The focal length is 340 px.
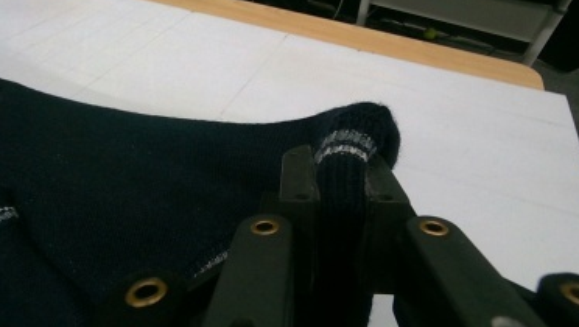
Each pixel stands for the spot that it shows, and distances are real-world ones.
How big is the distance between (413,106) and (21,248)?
0.284 meters

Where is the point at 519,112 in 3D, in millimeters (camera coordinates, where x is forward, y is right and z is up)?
(292, 204, 45)

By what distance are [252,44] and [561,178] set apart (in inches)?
11.65

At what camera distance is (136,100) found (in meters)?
0.280

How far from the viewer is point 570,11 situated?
1506 millimetres

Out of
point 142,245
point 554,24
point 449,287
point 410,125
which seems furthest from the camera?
point 554,24

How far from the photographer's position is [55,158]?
20.8 centimetres

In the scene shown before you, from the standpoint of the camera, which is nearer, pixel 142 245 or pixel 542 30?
pixel 142 245

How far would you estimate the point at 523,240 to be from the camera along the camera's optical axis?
204mm

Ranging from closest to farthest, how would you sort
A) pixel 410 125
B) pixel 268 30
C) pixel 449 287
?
pixel 449 287, pixel 410 125, pixel 268 30

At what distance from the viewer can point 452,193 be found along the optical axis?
0.227 m

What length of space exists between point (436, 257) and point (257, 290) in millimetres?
33

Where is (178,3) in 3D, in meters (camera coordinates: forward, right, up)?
(0.452, -0.146, 0.211)

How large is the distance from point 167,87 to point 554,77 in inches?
80.60

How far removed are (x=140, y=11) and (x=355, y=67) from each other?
0.253m

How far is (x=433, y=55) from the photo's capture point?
1.300 feet

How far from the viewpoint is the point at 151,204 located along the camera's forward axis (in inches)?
7.39

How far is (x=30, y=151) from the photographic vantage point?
0.211 meters

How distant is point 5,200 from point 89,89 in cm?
12.7

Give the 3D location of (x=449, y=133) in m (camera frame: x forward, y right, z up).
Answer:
(0.271, 0.130, 0.025)

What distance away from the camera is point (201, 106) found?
0.279 metres

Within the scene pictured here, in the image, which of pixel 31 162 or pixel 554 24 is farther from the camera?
pixel 554 24
